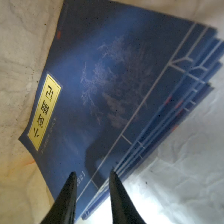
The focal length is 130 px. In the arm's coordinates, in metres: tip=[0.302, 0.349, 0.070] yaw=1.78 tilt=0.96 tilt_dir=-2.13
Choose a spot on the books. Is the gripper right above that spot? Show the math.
Books: at (93, 87)
Where the gripper would land: (102, 178)
Offset right in the image ≈ -0.001 m
Offset up in the image ≈ 0.069 m
Image right, in the arm's axes = (cos(yaw), sin(yaw)) = (cos(1.78), sin(1.78)) = (-0.208, 0.978)
Image up, in the arm's axes = (-sin(yaw), cos(yaw)) = (-0.978, -0.208)
Move = offset right × image right + offset up × image up = -0.001 × (-0.208, 0.978) + 0.069 × (-0.978, -0.208) = (-0.067, -0.015) m
Goal = tip + move = (0.302, 0.349) + (-0.067, -0.015) = (0.235, 0.334) m
Distance to move = √((-0.067)² + (-0.015)²) = 0.069 m
Lined up (within 0.02 m)? 0.069 ≥ 0.02, so no
